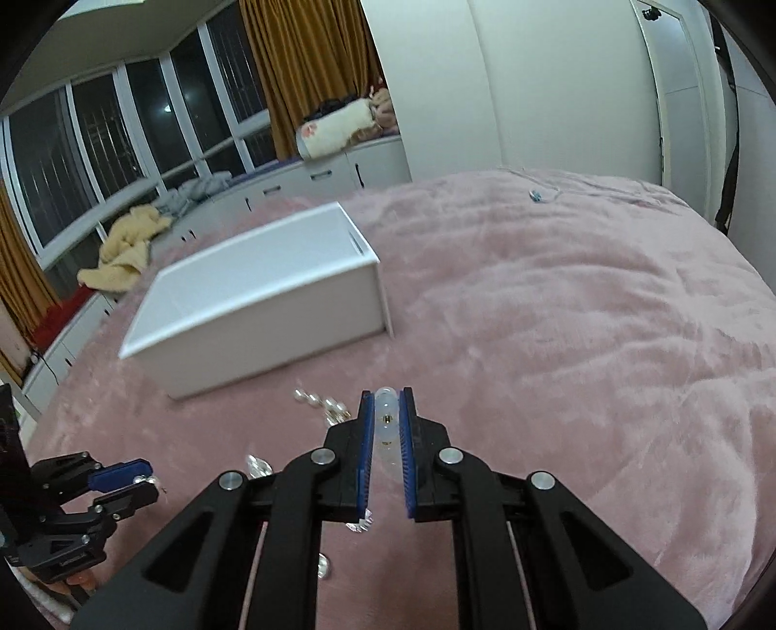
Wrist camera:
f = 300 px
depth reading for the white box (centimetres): 24.7
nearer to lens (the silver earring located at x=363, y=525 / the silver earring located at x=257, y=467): silver earring located at x=363, y=525
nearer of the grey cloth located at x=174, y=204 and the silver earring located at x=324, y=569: silver earring
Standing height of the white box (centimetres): 11.9
